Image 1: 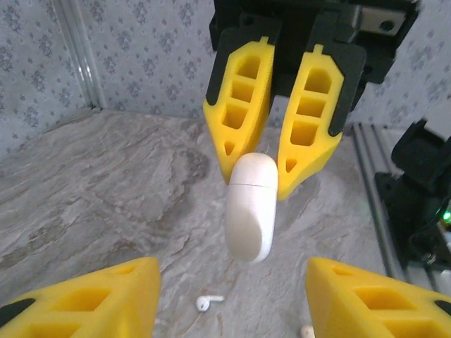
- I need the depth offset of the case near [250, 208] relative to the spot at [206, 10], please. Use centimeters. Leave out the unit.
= -51.4
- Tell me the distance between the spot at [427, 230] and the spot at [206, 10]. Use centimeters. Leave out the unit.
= 60.6
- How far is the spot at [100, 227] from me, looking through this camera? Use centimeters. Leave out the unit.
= 41.8
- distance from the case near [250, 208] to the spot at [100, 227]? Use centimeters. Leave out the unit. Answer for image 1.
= 37.8
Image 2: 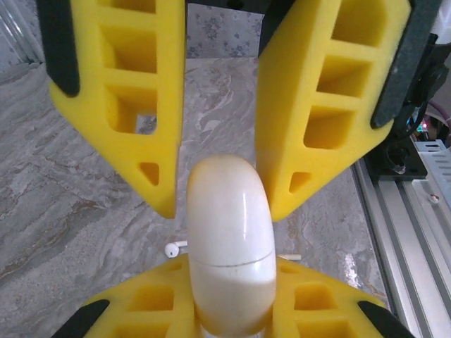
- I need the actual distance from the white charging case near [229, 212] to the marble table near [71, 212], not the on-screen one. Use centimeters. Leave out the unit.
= 36.6
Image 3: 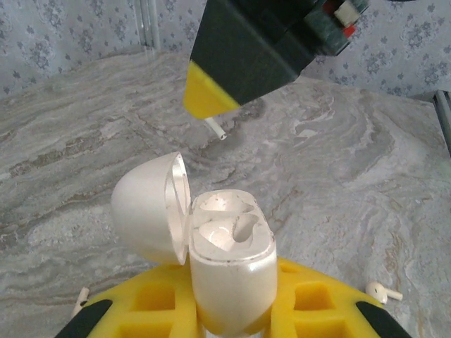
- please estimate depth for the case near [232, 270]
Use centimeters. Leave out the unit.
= 5.5
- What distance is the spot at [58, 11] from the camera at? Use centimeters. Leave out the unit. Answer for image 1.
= 66.5
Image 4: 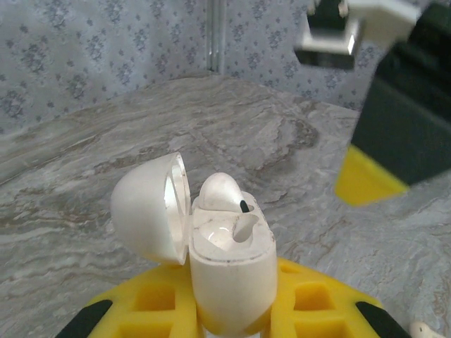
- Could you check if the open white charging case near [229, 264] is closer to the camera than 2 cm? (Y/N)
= N.
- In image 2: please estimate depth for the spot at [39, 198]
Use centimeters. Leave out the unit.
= 37.6
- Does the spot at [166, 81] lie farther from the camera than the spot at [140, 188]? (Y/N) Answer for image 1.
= Y.
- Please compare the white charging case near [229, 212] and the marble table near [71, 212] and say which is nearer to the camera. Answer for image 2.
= white charging case
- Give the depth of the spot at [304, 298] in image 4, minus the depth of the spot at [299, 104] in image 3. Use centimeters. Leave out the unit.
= -42.7
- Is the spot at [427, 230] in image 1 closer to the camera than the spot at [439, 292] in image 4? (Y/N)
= N.
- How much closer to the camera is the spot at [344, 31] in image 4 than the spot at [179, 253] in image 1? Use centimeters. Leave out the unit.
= 21.2
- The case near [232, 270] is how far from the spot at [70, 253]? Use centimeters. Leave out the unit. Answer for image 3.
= 24.9
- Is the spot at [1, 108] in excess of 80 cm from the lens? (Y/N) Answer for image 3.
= N.
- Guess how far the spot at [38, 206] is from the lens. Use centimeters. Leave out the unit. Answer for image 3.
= 28.9
